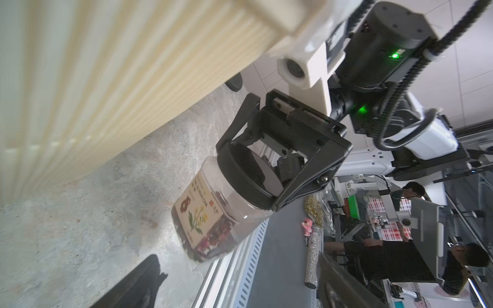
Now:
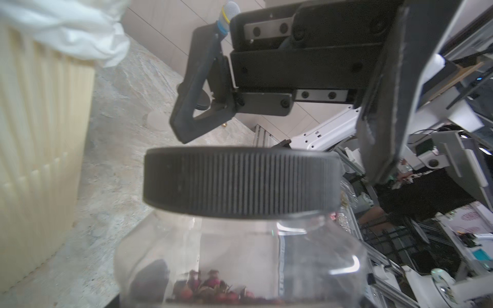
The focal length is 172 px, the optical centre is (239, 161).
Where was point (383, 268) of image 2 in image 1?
hidden
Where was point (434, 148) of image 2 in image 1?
[410, 210]
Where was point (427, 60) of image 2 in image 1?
moved
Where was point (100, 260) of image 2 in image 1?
[121, 196]
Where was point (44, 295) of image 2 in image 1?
[70, 209]
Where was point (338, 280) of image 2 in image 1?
moved
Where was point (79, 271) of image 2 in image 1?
[102, 199]
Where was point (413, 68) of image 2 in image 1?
moved
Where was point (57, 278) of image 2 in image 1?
[84, 198]
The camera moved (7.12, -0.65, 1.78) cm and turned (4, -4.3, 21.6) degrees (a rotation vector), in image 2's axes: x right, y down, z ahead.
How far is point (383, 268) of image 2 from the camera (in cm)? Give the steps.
In image 1: hidden, so can't triangulate
Depth by eye ≈ 64.2 cm
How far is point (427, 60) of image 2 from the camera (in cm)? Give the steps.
In image 1: it moved, so can't triangulate
Depth by eye ≈ 6.5 cm
